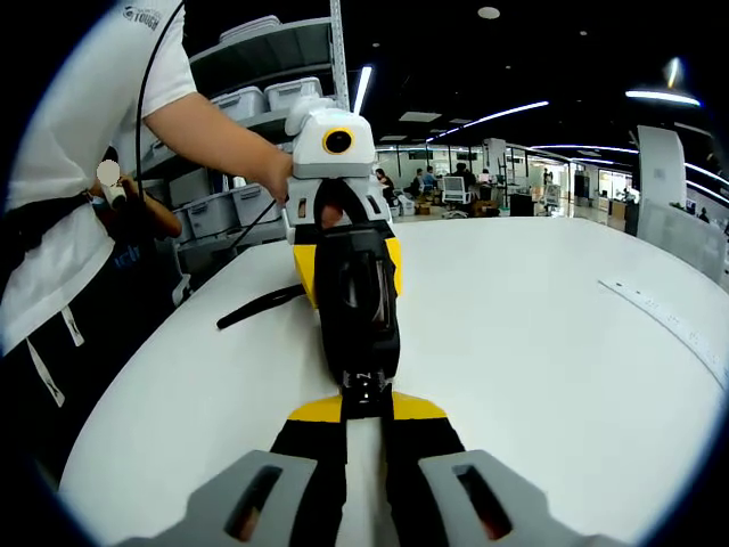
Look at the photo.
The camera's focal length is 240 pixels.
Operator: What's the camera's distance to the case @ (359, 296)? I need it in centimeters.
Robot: About 12.3 centimeters
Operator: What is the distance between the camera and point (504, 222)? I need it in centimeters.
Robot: About 53.5 centimeters
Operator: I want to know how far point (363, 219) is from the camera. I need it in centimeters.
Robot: About 21.1 centimeters
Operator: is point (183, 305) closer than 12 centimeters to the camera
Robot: Nope
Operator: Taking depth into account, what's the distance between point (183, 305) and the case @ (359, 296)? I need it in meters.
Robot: About 0.301 meters
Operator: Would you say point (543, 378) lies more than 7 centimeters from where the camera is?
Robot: Yep
